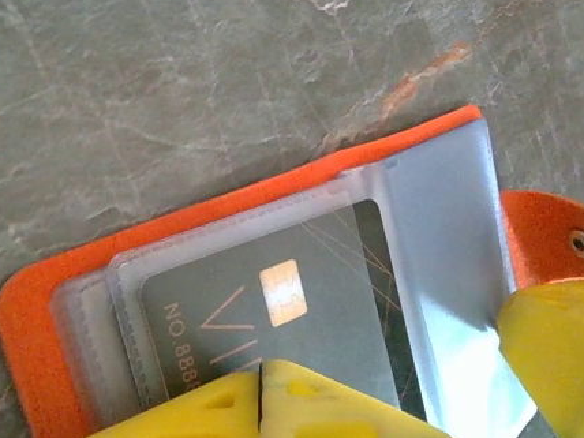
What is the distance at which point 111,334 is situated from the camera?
86 mm

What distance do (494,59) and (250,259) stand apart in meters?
0.131

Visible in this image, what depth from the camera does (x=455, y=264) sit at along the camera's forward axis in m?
0.147

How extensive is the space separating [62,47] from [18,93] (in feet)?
0.036

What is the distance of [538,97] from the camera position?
8.10 inches

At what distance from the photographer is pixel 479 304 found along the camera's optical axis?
0.155m

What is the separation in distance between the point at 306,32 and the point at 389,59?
0.102 feet

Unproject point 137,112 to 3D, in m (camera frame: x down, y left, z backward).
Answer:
(-0.019, 0.028, -0.094)

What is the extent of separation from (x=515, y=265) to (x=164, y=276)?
126 millimetres

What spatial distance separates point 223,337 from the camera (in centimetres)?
9.5

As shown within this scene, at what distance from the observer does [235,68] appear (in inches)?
4.30

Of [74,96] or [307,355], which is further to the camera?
[307,355]

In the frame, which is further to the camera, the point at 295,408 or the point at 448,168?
the point at 448,168

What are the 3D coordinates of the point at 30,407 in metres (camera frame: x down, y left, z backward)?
(0.028, 0.039, -0.079)

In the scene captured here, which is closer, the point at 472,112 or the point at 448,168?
the point at 448,168

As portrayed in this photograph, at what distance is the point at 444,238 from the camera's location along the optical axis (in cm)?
14.3

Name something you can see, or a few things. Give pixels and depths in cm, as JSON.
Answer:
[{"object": "dark credit card", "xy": [283, 302], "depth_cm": 10.3}]

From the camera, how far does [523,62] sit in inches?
7.84
